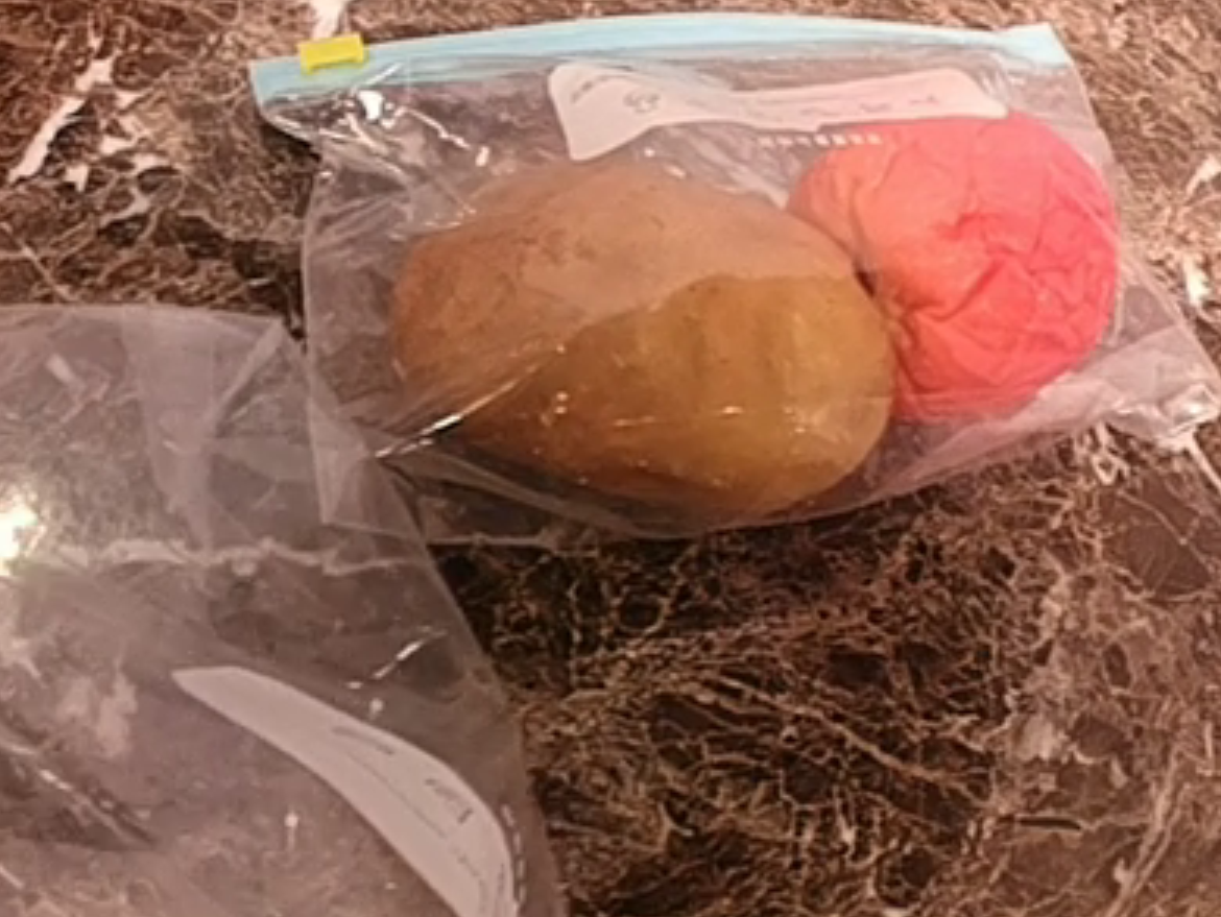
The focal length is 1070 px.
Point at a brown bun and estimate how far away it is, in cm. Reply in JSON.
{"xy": [646, 333], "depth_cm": 15.9}
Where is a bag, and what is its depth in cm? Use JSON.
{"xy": [687, 270], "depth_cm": 16.0}
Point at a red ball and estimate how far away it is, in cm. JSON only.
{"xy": [978, 223], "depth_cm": 16.5}
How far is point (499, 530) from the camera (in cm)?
20.7
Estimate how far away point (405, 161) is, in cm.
20.8
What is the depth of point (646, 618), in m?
0.210
